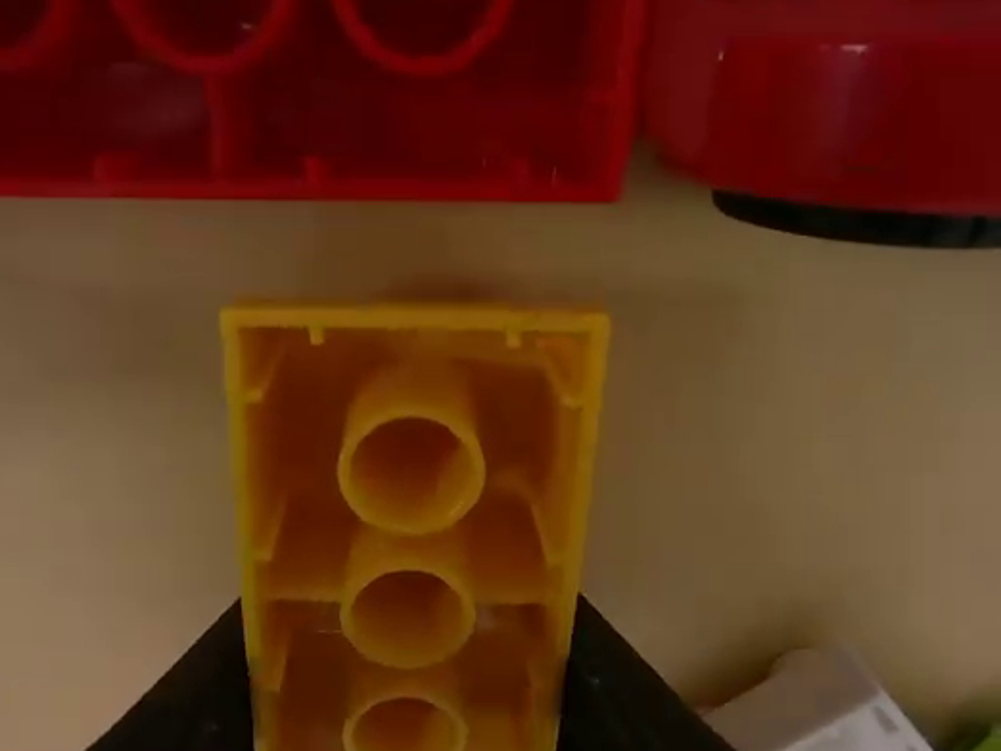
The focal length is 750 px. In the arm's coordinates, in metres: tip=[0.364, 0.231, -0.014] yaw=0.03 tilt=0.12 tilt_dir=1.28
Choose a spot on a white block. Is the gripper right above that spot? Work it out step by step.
White block: pixel (850, 746)
Going straight down, the gripper lands at: (407, 629)
Offset right in the picture ≈ 0.059 m
Offset up in the picture ≈ -0.016 m
Picture right, in the arm's axes = (cos(yaw), sin(yaw)) = (cos(0.03), sin(0.03)) = (1.000, 0.030)
Picture up, in the arm's axes = (-sin(yaw), cos(yaw)) = (-0.030, 1.000)
Move = offset right * picture right + offset up * picture up = 0.059 * (1.000, 0.030) + (-0.016) * (-0.030, 1.000) = (0.059, -0.014) m
New position = tip + move = (0.364, 0.231) + (0.059, -0.014) = (0.423, 0.217) m
Length of the move = sqrt(0.059^2 + (-0.014)^2) = 0.061 m
Lined up (within 0.02 m)? 0.061 >= 0.02, so no
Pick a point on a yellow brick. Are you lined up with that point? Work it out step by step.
Yellow brick: pixel (520, 562)
Going straight down, the gripper lands at: (407, 629)
Offset right in the picture ≈ 0.012 m
Offset up in the picture ≈ 0.021 m
Picture right, in the arm's axes = (cos(yaw), sin(yaw)) = (cos(0.03), sin(0.03)) = (1.000, 0.030)
Picture up, in the arm's axes = (-sin(yaw), cos(yaw)) = (-0.030, 1.000)
Move = offset right * picture right + offset up * picture up = 0.012 * (1.000, 0.030) + 0.021 * (-0.030, 1.000) = (0.011, 0.021) m
New position = tip + move = (0.364, 0.231) + (0.011, 0.021) = (0.375, 0.252) m
Length of the move = sqrt(0.011^2 + 0.021^2) = 0.024 m
Lined up (within 0.02 m)? 0.024 >= 0.02, so no
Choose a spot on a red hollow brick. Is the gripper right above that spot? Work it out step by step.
Red hollow brick: pixel (215, 104)
Going straight down, the gripper lands at: (407, 629)
Offset right in the picture ≈ -0.015 m
Offset up in the picture ≈ 0.063 m
Picture right, in the arm's axes = (cos(yaw), sin(yaw)) = (cos(0.03), sin(0.03)) = (1.000, 0.030)
Picture up, in the arm's axes = (-sin(yaw), cos(yaw)) = (-0.030, 1.000)
Move = offset right * picture right + offset up * picture up = -0.015 * (1.000, 0.030) + 0.063 * (-0.030, 1.000) = (-0.017, 0.063) m
New position = tip + move = (0.364, 0.231) + (-0.017, 0.063) = (0.347, 0.294) m
Length of the move = sqrt((-0.017)^2 + 0.063^2) = 0.065 m
Lined up (within 0.02 m)? 0.065 >= 0.02, so no
